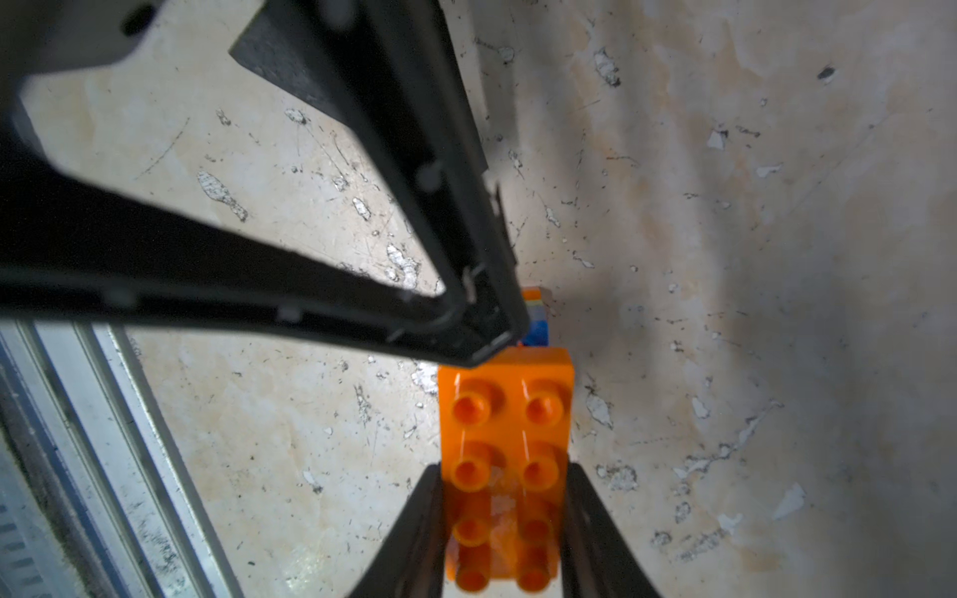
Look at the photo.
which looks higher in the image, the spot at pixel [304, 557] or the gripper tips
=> The gripper tips are higher in the image.
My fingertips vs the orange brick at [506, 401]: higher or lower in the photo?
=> In the photo, the fingertips appear lower than the orange brick at [506, 401].
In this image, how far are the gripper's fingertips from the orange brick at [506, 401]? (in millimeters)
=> The gap from the gripper tips to the orange brick at [506, 401] is around 33 millimetres.
